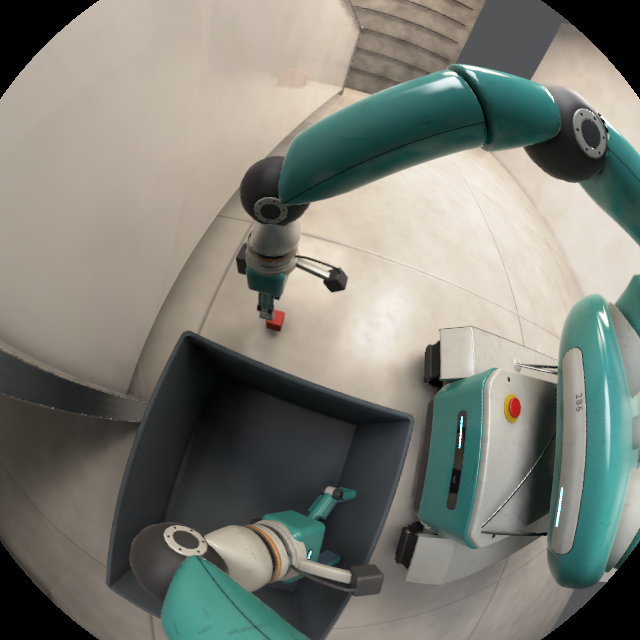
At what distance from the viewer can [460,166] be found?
1.31 metres

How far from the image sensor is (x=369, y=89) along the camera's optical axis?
2.15 m

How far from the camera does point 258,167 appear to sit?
0.561 feet

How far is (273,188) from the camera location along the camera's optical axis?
0.567 ft

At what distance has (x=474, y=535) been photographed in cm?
17.1

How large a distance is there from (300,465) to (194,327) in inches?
13.63

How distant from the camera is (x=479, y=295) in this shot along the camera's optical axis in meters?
0.67

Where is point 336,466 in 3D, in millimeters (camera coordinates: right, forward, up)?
(31, 378, -273)

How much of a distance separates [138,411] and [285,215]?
1.341ft

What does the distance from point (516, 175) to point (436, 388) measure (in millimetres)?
3450

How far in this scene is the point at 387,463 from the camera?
0.820ft

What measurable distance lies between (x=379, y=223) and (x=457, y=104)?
64.4 centimetres

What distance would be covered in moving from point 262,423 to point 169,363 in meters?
0.23

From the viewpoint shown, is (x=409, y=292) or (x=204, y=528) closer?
(x=204, y=528)

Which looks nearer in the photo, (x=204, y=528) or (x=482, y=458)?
(x=482, y=458)

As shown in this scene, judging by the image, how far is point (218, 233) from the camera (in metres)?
0.56

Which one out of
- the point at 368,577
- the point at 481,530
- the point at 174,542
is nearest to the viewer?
the point at 174,542

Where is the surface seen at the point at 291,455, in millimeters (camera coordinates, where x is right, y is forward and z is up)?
(-52, 373, -245)

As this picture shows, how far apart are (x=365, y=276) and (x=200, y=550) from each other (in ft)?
1.97

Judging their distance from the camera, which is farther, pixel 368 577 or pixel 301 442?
pixel 301 442

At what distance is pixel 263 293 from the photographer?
12.87 inches

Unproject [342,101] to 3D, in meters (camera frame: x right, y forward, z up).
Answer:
(0.217, 1.559, 2.110)

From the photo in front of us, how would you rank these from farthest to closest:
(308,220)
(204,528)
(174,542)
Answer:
(308,220) → (204,528) → (174,542)
